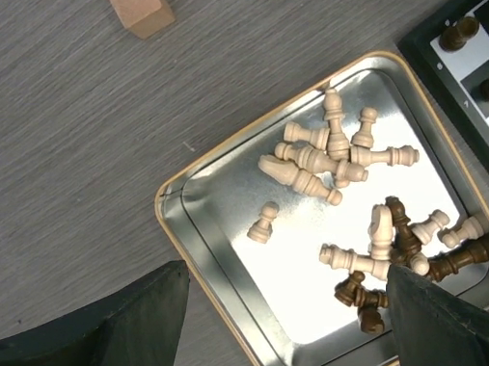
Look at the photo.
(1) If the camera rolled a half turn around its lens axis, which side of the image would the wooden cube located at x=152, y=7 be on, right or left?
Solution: Right
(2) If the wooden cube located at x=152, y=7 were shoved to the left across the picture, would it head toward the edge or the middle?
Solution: The edge
